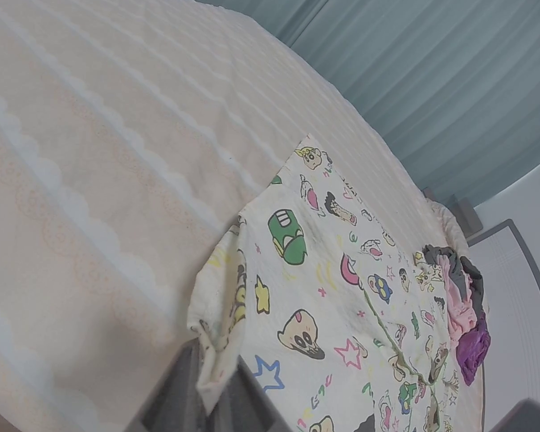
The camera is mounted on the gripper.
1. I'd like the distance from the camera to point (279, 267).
172 mm
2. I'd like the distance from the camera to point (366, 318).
216 mm
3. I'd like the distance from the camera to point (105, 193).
124 mm
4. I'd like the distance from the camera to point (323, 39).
1200 mm
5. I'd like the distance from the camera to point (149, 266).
123 mm
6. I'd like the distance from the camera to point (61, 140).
116 mm
